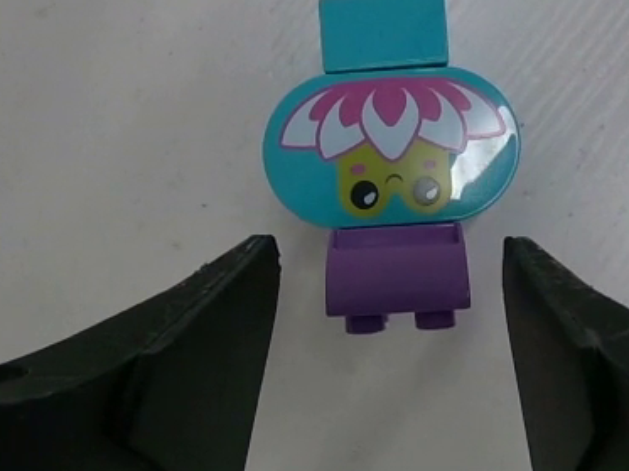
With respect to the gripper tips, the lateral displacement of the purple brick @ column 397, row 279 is 0.3 cm right.
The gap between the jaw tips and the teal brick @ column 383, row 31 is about 5.5 cm.
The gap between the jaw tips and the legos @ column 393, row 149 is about 2.6 cm.
